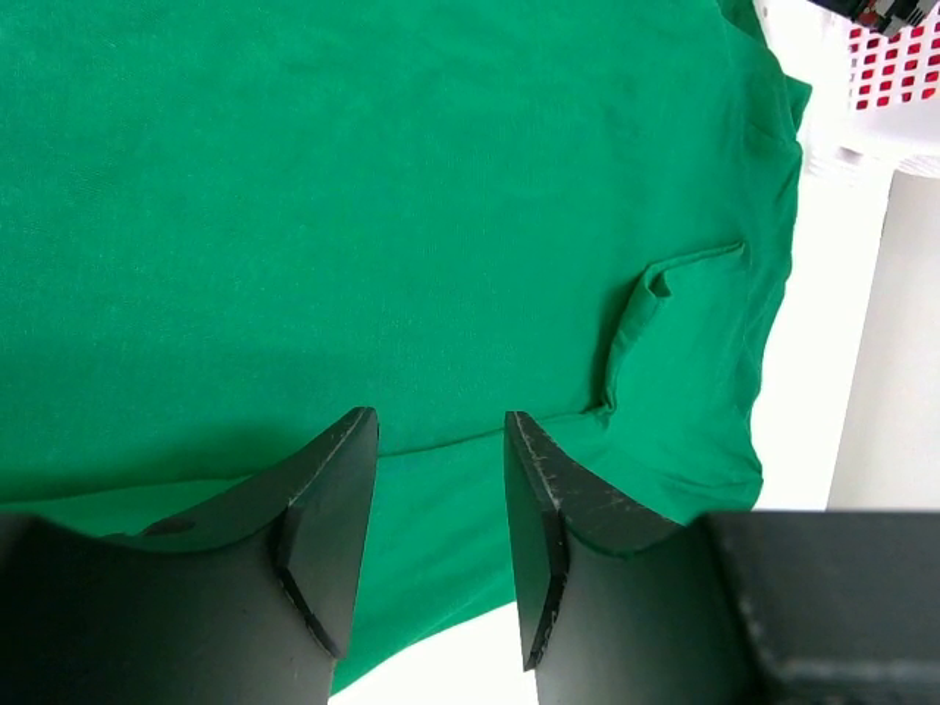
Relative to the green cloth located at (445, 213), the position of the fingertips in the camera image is lower.
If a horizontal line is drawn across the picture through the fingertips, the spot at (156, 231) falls above it.
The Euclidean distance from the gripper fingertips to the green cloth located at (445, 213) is 10.2 centimetres.
